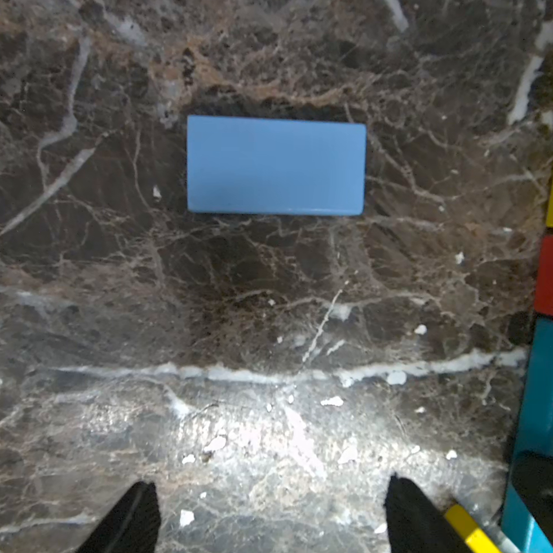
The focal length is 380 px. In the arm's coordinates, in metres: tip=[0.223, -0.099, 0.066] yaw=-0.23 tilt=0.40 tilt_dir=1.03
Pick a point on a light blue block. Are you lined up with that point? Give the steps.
Light blue block: pixel (277, 165)
Going straight down, the gripper lands at: (250, 406)
Gap right in the image ≈ 0.009 m
Gap up in the image ≈ 0.084 m
Image right, in the arm's axes = (cos(yaw), sin(yaw)) = (cos(-0.23), sin(-0.23)) = (0.974, -0.228)
Image up, in the arm's axes = (-sin(yaw), cos(yaw)) = (0.228, 0.974)
Move = gap right × image right + gap up × image up = 0.009 × (0.974, -0.228) + 0.084 × (0.228, 0.974) = (0.028, 0.080) m
Goal = tip + move = (0.223, -0.099) + (0.028, 0.080) = (0.251, -0.019) m
Length of the move = √(0.028² + 0.080²) = 0.085 m
Lined up (within 0.02 m)? 0.085 ≥ 0.02, so no
